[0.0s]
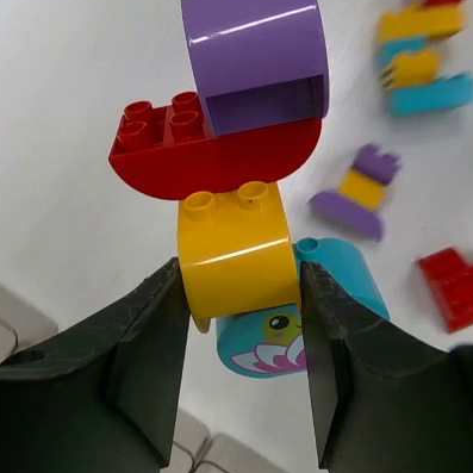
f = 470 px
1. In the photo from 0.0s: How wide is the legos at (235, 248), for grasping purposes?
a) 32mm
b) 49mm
a
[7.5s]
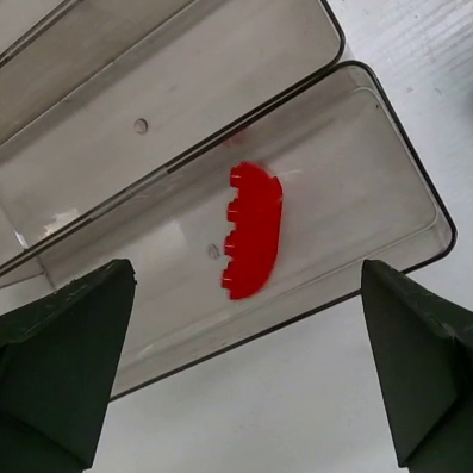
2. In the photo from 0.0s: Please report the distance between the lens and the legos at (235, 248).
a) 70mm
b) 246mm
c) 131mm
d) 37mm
c
